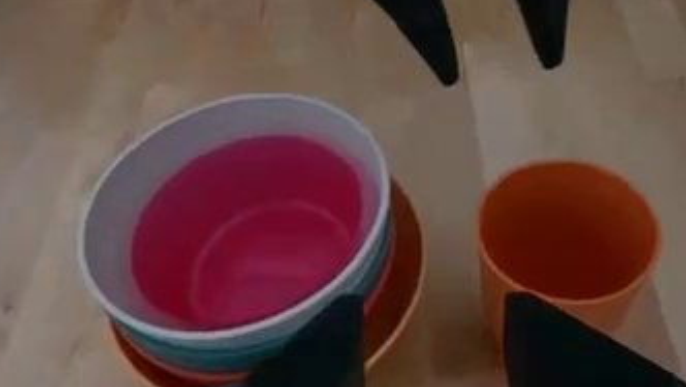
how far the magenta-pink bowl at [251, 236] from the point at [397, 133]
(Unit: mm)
156 mm
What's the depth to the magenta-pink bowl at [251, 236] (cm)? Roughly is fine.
38 cm
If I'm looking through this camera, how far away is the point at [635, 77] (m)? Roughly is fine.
0.49 m
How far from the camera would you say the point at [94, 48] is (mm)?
620 mm
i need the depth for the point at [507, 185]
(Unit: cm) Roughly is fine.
31 cm
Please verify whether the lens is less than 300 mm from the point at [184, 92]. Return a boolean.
false
